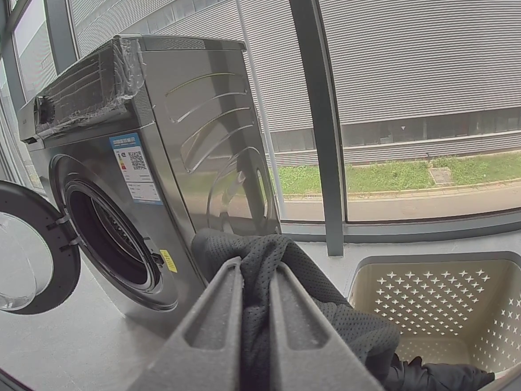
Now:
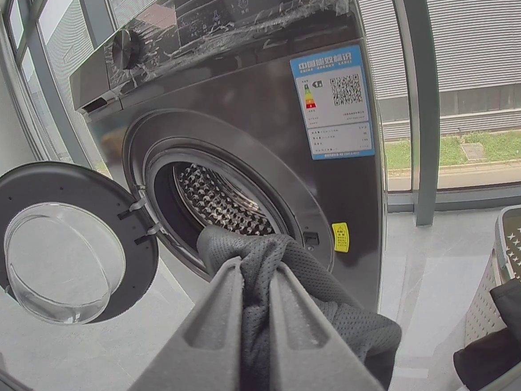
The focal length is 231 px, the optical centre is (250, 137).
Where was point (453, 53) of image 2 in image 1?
[361, 96]
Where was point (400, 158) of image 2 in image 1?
[314, 192]
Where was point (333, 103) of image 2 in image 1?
[133, 168]
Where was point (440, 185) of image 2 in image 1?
[356, 218]
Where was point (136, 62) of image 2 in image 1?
[46, 120]
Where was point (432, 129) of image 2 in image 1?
[332, 169]
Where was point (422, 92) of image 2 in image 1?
[319, 135]
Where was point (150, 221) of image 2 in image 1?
[73, 233]
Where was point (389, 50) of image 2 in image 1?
[298, 94]
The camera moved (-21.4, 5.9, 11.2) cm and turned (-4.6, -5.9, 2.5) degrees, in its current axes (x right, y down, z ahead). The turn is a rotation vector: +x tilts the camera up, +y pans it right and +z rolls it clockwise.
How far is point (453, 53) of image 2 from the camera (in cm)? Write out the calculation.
In image 1: (361, 96)
Lens distortion: too large to triangulate
Depth ≈ 58.3 cm
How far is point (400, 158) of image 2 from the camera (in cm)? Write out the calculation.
In image 1: (314, 192)
Lens distortion: too large to triangulate
Depth ≈ 81.1 cm
